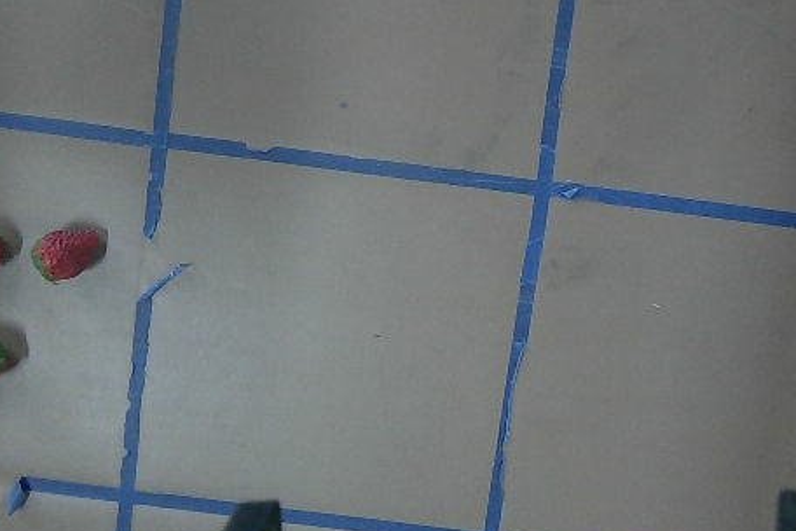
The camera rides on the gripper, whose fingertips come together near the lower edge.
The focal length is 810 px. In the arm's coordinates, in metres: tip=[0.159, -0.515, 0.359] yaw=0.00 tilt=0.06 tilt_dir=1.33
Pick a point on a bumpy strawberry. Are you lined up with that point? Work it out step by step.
Bumpy strawberry: pixel (63, 254)
Spot straight below the gripper: (481, 284)
Offset right in the image ≈ -0.253 m
Offset up in the image ≈ 0.027 m
Image right, in the arm's axes = (cos(yaw), sin(yaw)) = (cos(0.00), sin(0.00)) = (1.000, 0.000)
Image up, in the arm's axes = (-sin(yaw), cos(yaw)) = (0.000, 1.000)
Move = offset right * image right + offset up * image up = -0.253 * (1.000, 0.000) + 0.027 * (0.000, 1.000) = (-0.253, 0.027) m
New position = tip + move = (0.159, -0.515) + (-0.253, 0.027) = (-0.094, -0.488) m
Distance to move = sqrt((-0.253)^2 + 0.027^2) = 0.254 m
Lined up (within 0.02 m)? 0.254 >= 0.02, so no
